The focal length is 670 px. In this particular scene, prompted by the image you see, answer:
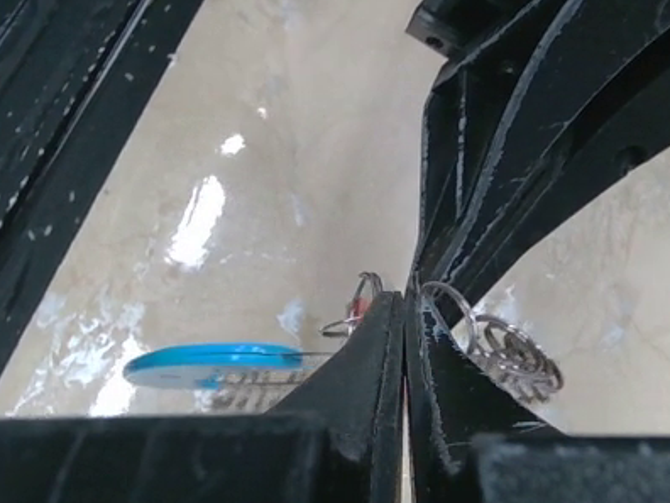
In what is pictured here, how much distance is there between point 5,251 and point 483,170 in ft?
1.11

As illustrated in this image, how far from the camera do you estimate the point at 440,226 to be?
0.659 ft

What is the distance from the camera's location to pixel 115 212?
1.413 feet

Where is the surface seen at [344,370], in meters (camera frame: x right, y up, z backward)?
(0.002, -0.017, -0.098)

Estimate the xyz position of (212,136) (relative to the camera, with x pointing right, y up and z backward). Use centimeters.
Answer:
(-8.0, 7.7, -45.1)

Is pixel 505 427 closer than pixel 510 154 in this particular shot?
Yes

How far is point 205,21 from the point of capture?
0.48 meters

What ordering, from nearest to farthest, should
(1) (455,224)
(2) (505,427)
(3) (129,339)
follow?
1. (2) (505,427)
2. (1) (455,224)
3. (3) (129,339)

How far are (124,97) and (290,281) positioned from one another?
0.17 m

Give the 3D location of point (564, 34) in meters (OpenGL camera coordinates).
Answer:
(0.052, 0.049, -0.145)

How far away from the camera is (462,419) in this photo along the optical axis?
0.08 metres

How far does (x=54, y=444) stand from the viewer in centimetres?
3.6

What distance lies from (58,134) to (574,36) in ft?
1.23

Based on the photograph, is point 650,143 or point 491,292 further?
point 491,292

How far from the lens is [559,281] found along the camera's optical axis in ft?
1.44

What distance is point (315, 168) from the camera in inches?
17.70

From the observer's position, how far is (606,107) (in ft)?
0.53

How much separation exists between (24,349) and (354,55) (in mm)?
285

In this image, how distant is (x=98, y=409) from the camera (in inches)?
15.60

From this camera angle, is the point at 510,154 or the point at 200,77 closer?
the point at 510,154

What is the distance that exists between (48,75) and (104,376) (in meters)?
0.20

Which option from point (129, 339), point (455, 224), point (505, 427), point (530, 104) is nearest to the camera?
point (505, 427)

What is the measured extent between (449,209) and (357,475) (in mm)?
161
